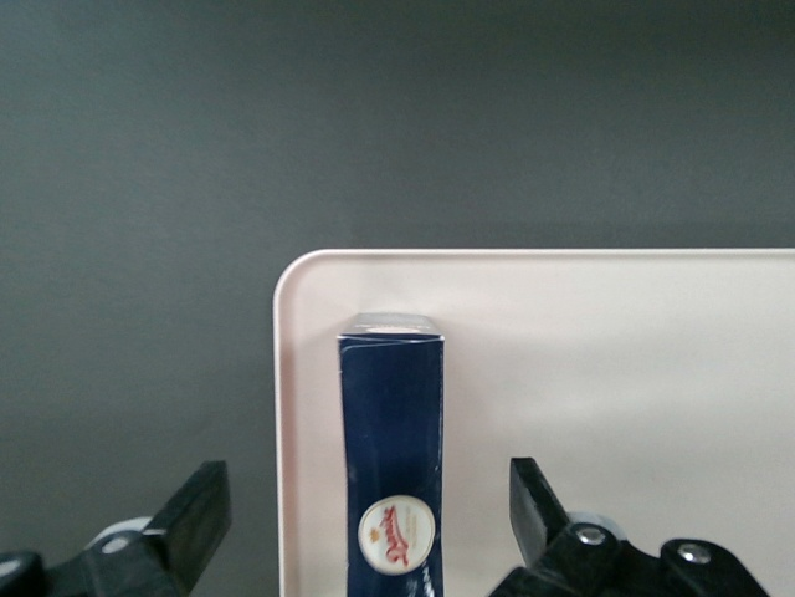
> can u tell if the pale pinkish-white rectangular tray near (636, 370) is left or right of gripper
right
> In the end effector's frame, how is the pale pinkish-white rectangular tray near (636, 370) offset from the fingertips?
right by 17.6 cm; down by 2.0 cm; forward by 16.6 cm
